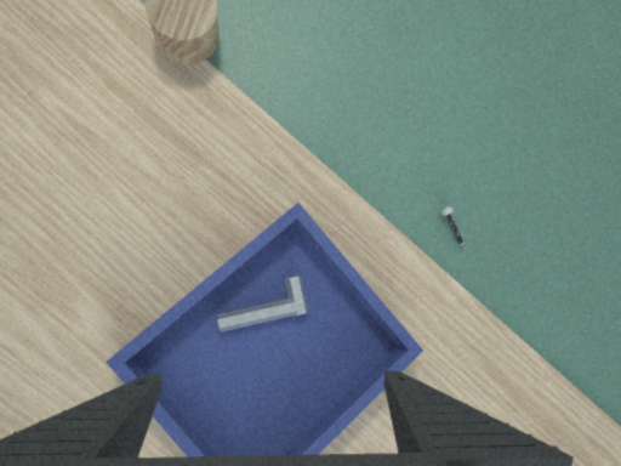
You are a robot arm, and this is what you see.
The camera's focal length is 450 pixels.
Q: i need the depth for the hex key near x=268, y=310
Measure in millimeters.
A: Maybe 237 millimeters.
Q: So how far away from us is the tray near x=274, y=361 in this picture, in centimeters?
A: I'd say 24.3 centimeters.
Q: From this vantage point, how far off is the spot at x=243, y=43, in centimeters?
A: Roughly 26.5 centimeters.
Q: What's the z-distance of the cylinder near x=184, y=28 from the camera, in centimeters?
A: I'd say 23.2 centimeters.
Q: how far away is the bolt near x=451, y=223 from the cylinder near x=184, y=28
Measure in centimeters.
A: It comes to 18.3 centimeters.
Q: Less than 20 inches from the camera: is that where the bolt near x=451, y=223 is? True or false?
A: True.
